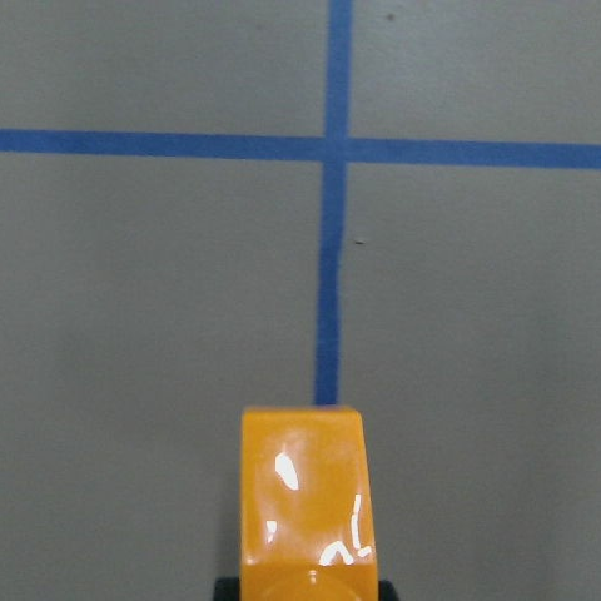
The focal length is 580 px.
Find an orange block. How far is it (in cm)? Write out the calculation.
Pixel: (307, 507)
Opposite edges: (242, 503), (371, 503)
Span in the image = 371 - 242 = 129 px
True span ≈ 3.3 cm
Depth = focal length × true span / span in the image = 580 × 3.3 / 129 = 14.8 cm
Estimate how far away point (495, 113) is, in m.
0.23
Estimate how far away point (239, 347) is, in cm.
23.4
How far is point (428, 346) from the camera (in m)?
0.23
